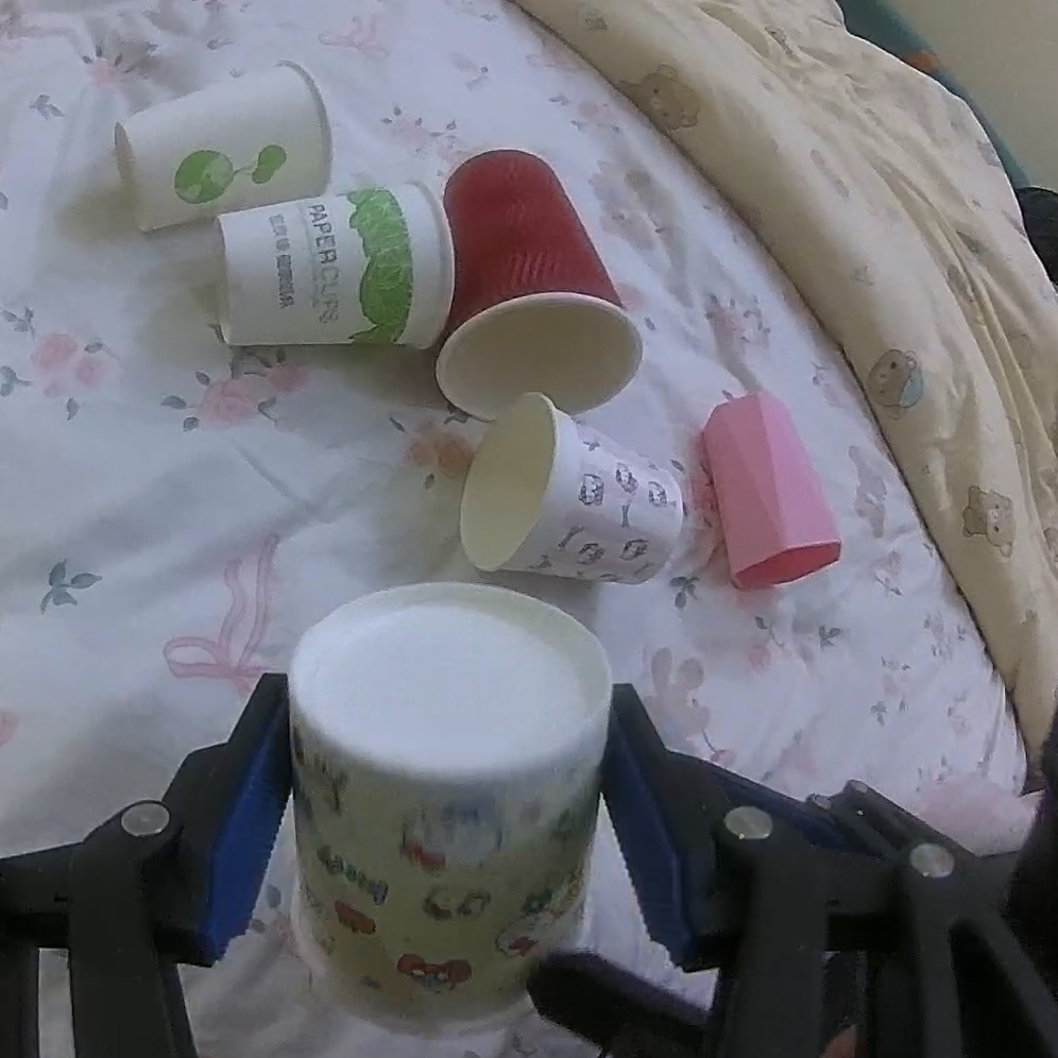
<question>From the camera's view, which side of the white paper cup located at [556, 497] faces away from the pink cup located at [780, 526], right or left, so a sideways reach there won't hit the pink cup located at [780, 526]?</question>
<answer>left</answer>
<question>After turning the printed photo 360 degrees, which side of the white paper cup located at [556, 497] is the pink cup located at [780, 526] on, right or left?</question>
<answer>right</answer>
